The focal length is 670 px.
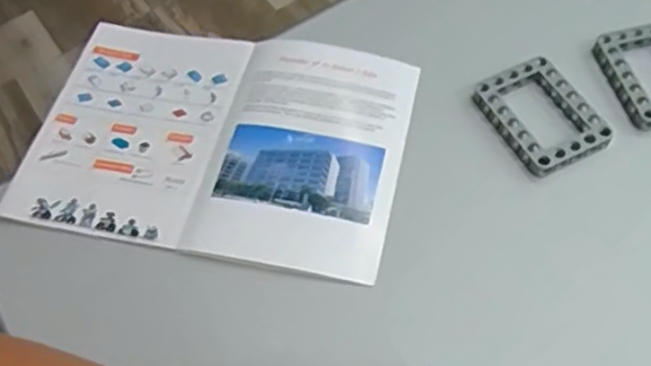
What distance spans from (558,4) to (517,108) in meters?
0.094

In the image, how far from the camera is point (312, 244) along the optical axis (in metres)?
0.357

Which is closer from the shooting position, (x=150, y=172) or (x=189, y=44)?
(x=150, y=172)

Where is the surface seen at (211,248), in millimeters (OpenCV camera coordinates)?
(-61, 35, 364)

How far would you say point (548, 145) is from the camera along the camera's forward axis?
371 mm

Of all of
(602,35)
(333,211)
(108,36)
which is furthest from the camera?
(108,36)

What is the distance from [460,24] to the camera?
1.404 feet

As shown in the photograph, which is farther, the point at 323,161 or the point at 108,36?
the point at 108,36

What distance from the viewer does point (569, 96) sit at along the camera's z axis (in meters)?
0.390

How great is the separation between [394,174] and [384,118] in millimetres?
38

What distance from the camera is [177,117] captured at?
416 millimetres

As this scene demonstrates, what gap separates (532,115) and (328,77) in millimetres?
123

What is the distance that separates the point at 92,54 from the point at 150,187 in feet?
0.372

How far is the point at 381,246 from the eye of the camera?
1.169 ft

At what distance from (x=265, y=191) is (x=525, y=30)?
0.194 m

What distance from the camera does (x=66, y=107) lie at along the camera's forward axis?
42.6 centimetres

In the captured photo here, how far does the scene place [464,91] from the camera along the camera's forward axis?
404 mm

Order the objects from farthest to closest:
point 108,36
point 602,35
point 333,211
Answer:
point 108,36
point 602,35
point 333,211

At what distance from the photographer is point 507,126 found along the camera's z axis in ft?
1.257

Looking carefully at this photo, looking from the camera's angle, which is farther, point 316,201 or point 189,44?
point 189,44

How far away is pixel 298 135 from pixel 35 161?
158 millimetres

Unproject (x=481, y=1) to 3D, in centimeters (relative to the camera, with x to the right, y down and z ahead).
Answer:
(10.2, -11.8, 43.8)

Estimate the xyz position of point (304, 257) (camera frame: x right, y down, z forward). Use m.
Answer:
(-0.011, 0.040, 0.354)
